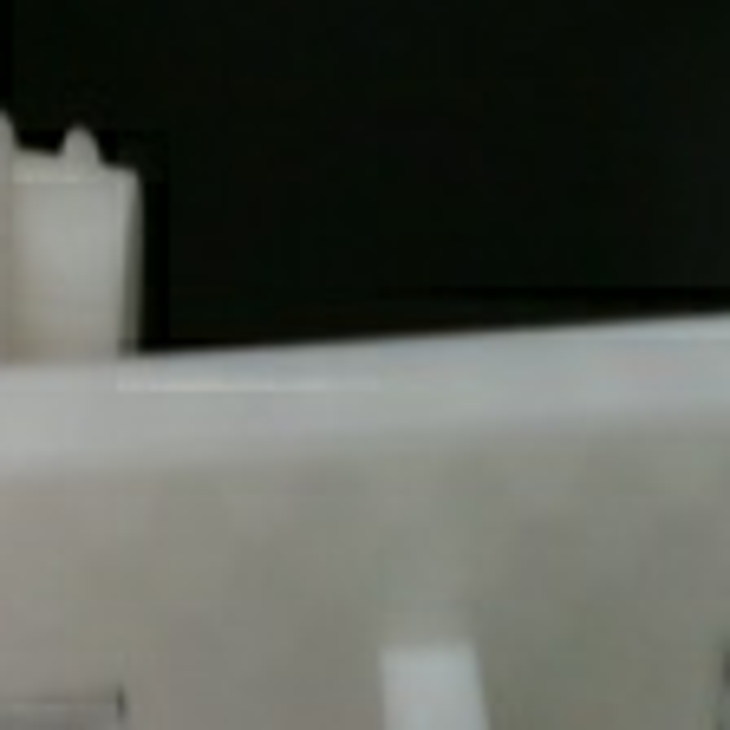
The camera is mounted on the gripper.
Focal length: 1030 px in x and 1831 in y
does pixel (329, 420) sit further than 37 millimetres away from the lens
Options: Yes | No
Yes
Tell which is farther away: pixel (472, 185) or pixel (602, 485).
Options: pixel (472, 185) | pixel (602, 485)
pixel (472, 185)
What depth would a depth sensor at the camera report for pixel (413, 290)?
Options: 157 millimetres | 256 millimetres
157 millimetres
